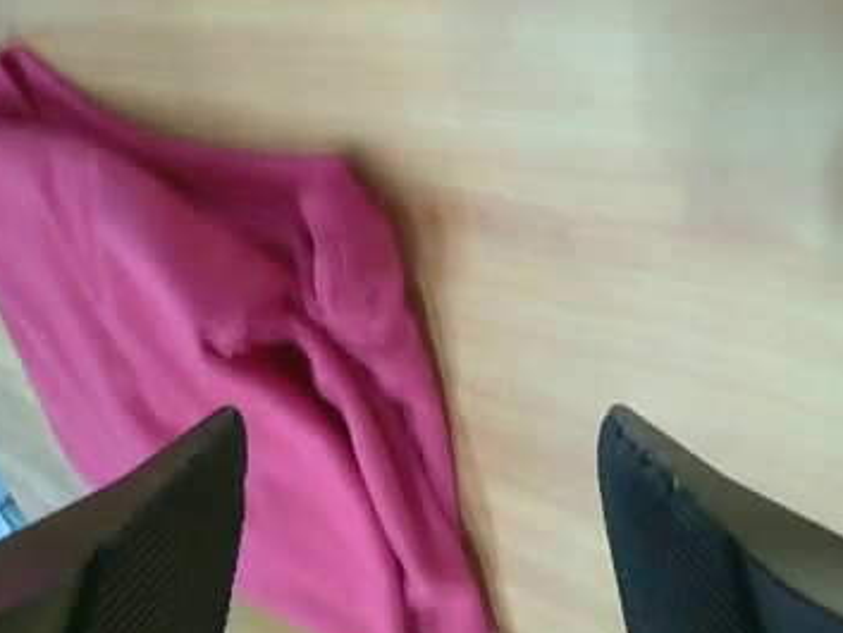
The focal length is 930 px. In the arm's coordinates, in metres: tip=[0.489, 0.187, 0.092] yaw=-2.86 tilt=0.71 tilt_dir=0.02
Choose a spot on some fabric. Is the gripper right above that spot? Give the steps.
Fabric: at (173, 278)
Spot straight below the gripper: (634, 236)
Offset right in the image ≈ -0.111 m
Offset up in the image ≈ -0.043 m
Image right, in the arm's axes = (cos(yaw), sin(yaw)) = (cos(-2.86), sin(-2.86)) = (-0.961, -0.278)
Image up, in the arm's axes = (-sin(yaw), cos(yaw)) = (0.278, -0.961)
Move = offset right · image right + offset up · image up = -0.111 · (-0.961, -0.278) + (-0.043) · (0.278, -0.961) = (0.095, 0.072) m
Target = tip + move = (0.489, 0.187) + (0.095, 0.072) = (0.584, 0.259) m
Length of the move = √(0.095² + 0.072²) = 0.119 m
Lined up (within 0.02 m)? 0.119 ≥ 0.02, so no
